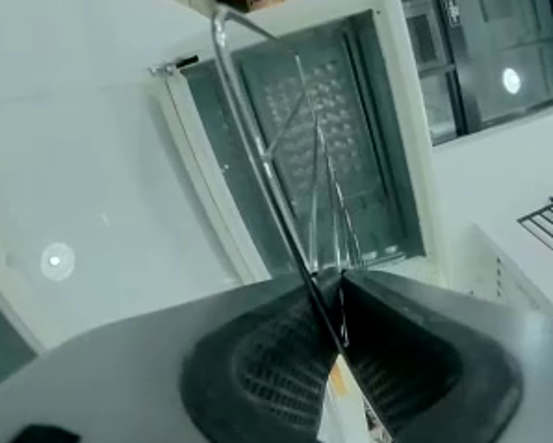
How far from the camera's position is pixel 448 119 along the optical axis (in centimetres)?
283.0

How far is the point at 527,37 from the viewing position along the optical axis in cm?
214.1

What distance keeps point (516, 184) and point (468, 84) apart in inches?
59.56

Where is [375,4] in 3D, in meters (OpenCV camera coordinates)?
(0.088, -0.200, 0.197)

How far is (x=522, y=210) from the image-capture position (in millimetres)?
2986

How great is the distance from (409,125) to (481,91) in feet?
12.03

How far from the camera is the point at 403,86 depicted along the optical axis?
0.762 feet

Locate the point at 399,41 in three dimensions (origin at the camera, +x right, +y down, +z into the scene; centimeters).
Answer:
(11.5, -16.8, 21.0)

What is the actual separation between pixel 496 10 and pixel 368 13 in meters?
3.88

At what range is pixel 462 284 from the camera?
3.68 m

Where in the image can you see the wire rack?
[310, 130]

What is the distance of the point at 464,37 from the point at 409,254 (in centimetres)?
341.1

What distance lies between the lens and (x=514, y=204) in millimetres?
2964

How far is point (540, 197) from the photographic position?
9.376 feet

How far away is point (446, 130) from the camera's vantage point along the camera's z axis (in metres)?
2.90
